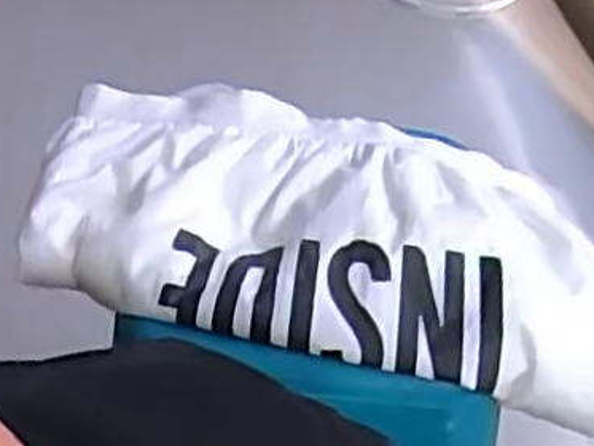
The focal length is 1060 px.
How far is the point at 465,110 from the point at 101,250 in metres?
1.163

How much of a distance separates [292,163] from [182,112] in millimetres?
108

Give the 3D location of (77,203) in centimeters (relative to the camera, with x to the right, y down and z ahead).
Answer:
(-16.5, -1.5, 78.9)

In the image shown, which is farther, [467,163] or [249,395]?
[467,163]

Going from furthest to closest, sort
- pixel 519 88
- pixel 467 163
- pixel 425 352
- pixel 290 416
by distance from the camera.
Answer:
pixel 519 88
pixel 467 163
pixel 425 352
pixel 290 416

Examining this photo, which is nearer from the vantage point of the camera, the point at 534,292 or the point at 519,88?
the point at 534,292

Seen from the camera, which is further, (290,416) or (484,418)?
(484,418)

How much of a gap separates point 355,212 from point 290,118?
12.1 centimetres

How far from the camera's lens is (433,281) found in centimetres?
73.1

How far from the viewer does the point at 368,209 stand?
0.768m

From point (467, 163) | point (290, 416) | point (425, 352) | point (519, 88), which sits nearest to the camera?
point (290, 416)

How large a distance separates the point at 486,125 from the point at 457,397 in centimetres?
113.3

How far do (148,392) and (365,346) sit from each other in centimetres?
19.3

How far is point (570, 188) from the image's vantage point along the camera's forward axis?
5.633ft

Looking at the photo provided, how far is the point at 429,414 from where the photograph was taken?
737 millimetres

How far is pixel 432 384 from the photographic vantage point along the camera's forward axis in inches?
28.62

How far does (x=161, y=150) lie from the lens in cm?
81.3

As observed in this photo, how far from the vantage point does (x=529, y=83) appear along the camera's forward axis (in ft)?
5.494

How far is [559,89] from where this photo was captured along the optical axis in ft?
5.549

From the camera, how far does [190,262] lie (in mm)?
767

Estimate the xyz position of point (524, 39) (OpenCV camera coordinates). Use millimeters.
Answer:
(372, -302, 1768)

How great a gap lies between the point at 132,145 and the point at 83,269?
0.369 ft

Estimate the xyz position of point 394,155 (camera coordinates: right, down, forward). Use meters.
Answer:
(0.073, -0.051, 0.810)
